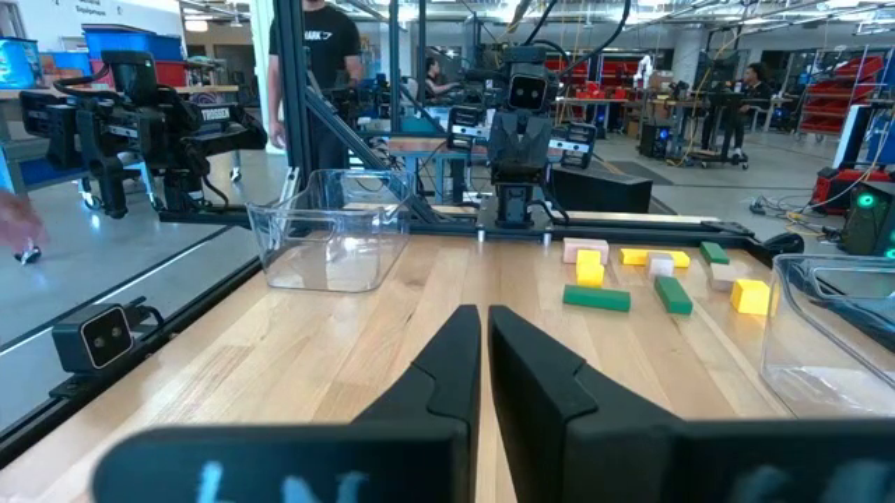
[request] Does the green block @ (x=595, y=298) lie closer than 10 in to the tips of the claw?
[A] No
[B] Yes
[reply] [A] No
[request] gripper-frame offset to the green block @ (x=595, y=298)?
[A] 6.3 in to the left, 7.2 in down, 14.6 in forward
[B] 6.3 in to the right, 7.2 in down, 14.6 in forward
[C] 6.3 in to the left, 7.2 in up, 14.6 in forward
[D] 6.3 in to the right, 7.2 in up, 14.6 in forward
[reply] [B] 6.3 in to the right, 7.2 in down, 14.6 in forward
